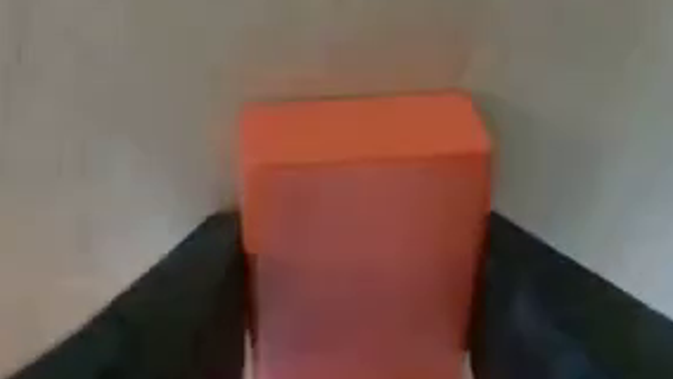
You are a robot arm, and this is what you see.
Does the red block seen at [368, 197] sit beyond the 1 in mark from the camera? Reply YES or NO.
YES
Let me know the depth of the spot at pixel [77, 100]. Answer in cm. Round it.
The depth is 9 cm.
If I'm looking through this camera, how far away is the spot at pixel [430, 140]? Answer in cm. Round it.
9 cm from the camera.
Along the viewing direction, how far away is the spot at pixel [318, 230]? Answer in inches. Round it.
The depth is 4 in.
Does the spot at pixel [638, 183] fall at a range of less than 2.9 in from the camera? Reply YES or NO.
NO
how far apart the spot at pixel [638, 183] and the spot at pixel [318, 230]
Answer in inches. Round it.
That's roughly 2 in.
